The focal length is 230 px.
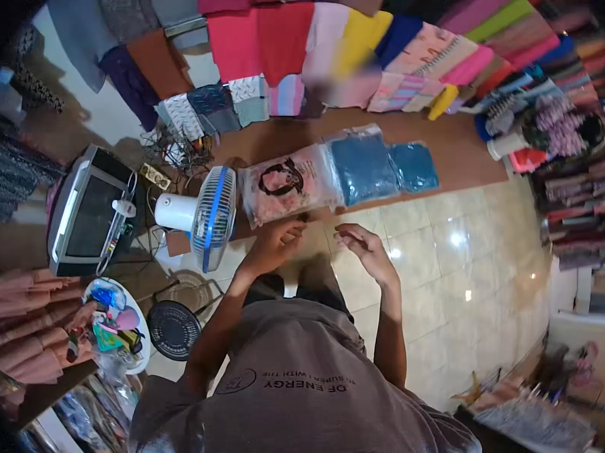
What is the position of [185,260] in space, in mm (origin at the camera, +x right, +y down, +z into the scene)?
(-690, 194, 1241)

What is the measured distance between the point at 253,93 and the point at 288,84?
135mm

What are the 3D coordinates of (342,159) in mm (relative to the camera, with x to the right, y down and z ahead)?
(176, -306, 1010)

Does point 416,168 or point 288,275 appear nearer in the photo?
point 416,168

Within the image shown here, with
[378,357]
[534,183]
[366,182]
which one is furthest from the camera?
[534,183]

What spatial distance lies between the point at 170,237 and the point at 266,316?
78.4cm

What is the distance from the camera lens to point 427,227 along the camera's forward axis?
1.509 metres

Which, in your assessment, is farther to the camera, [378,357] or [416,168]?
[416,168]

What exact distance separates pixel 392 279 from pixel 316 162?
2.385 ft

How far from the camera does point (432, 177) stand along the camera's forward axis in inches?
44.45

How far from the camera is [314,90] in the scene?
85.4 centimetres

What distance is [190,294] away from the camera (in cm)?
128.4

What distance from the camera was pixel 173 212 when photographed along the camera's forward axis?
607mm

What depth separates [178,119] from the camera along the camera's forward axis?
757mm

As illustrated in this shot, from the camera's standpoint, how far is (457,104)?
1014mm

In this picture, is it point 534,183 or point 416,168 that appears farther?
point 534,183

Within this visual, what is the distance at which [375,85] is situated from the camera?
857mm

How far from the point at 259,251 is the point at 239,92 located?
2.173 ft

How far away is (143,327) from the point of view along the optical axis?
742 millimetres

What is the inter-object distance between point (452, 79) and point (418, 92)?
20.7 centimetres

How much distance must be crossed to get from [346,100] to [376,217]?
2.546 feet

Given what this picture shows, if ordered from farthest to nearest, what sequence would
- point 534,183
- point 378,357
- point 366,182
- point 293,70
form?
point 534,183
point 366,182
point 293,70
point 378,357

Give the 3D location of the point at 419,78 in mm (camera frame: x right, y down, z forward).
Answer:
(532, -708, 827)
